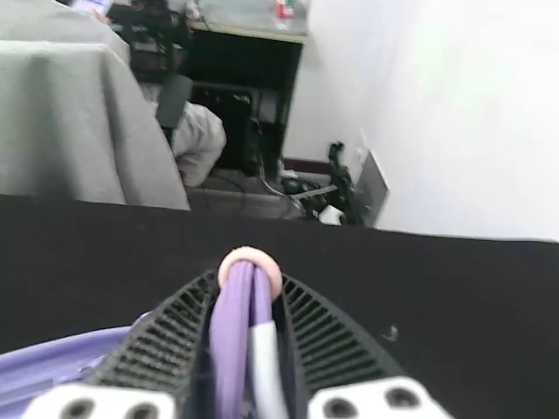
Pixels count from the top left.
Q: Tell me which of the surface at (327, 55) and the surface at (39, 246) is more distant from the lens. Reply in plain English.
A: the surface at (327, 55)
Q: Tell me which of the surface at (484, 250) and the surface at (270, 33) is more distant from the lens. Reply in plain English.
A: the surface at (270, 33)
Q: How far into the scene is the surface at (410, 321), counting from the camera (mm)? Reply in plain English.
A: Approximately 412 millimetres.
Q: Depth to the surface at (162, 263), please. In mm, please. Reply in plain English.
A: Roughly 436 millimetres from the viewpoint.
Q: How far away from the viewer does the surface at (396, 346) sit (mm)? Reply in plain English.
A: It's roughly 389 millimetres from the lens.
